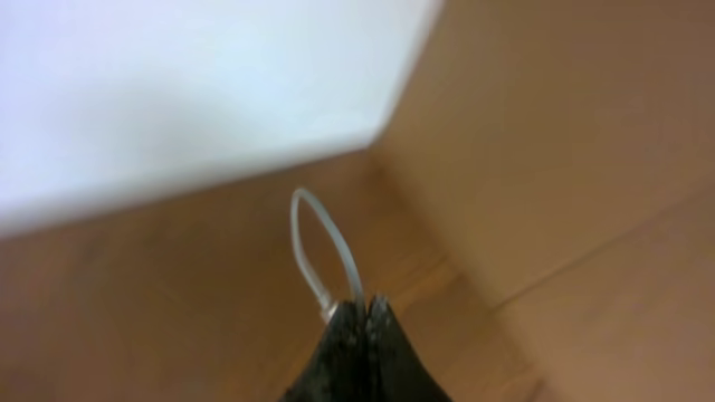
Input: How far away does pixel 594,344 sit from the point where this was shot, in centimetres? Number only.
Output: 50.4
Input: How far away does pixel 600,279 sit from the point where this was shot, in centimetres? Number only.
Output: 47.7
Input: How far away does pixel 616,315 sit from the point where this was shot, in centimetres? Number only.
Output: 47.1
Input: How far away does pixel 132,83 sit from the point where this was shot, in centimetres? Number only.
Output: 41.5
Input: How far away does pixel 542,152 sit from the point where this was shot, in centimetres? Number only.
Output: 49.6
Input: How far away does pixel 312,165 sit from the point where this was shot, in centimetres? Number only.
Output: 73.0
